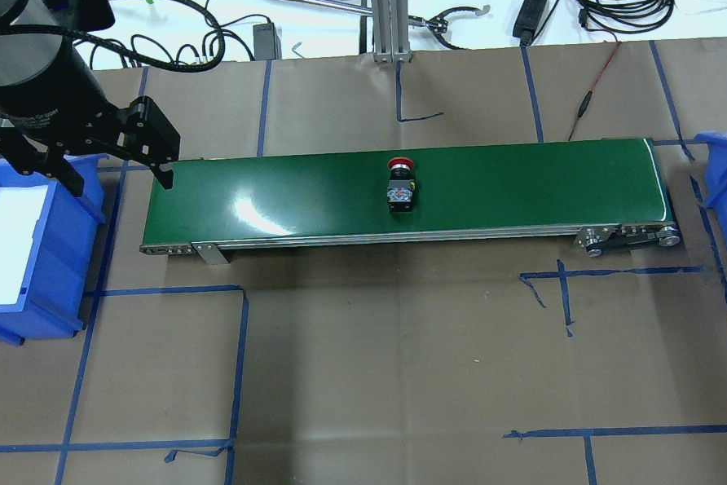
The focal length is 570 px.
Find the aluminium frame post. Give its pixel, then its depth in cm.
(389, 15), 97.4 cm
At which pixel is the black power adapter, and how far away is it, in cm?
(266, 40), 120.9 cm
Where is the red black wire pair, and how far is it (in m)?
(586, 100), 1.008 m
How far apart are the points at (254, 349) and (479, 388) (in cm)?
33.6
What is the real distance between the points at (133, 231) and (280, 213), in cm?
27.4
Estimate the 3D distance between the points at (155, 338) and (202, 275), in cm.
12.0
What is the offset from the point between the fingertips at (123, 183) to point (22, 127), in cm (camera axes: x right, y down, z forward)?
-1.8, -2.0, -13.0
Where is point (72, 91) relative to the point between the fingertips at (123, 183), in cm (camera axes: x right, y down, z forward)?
2.7, -4.4, -13.9
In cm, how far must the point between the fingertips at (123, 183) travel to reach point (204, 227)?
28.9
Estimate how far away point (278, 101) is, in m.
1.047
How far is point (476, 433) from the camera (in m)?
0.786
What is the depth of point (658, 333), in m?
0.830
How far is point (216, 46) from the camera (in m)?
1.193
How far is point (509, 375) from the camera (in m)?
0.813
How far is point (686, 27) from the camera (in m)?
1.173
